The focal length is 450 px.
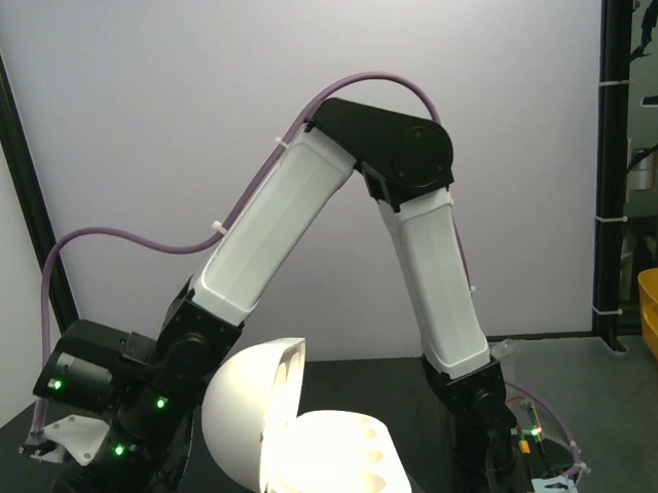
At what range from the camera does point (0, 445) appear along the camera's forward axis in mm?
690

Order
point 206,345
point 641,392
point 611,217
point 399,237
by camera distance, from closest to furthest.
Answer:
point 206,345
point 399,237
point 641,392
point 611,217

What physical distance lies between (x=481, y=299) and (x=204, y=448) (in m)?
0.51

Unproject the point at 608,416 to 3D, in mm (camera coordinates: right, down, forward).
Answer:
(361, 220, 566)

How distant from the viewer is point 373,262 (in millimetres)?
794

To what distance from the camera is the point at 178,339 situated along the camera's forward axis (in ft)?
1.19

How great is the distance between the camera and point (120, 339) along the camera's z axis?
39.3 centimetres

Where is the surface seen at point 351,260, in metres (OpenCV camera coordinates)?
(0.040, 0.025, 0.799)

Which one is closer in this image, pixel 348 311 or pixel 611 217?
pixel 611 217

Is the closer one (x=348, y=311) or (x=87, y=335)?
(x=87, y=335)

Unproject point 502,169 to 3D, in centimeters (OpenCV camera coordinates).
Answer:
(28.2, -12.4, 72.2)

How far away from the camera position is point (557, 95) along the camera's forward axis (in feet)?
2.23

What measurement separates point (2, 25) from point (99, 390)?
29.29 inches

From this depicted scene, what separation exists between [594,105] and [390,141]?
495 mm

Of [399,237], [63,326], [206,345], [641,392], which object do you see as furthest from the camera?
[63,326]

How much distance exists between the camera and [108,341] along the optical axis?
0.38 meters

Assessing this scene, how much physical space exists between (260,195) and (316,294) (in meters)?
0.47

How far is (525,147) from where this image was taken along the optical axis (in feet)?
2.32

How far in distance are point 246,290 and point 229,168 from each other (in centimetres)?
45.7

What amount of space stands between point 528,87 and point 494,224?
0.22m

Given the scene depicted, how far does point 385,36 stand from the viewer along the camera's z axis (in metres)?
0.69

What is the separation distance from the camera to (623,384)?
0.62m
